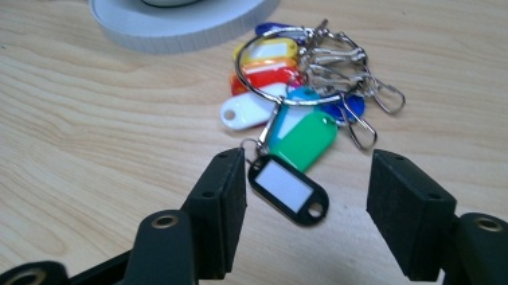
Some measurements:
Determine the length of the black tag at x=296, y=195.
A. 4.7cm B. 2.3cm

A.

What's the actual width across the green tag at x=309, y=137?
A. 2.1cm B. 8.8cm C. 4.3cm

A.

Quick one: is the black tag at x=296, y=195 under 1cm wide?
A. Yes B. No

B.

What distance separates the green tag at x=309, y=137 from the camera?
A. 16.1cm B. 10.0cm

A.

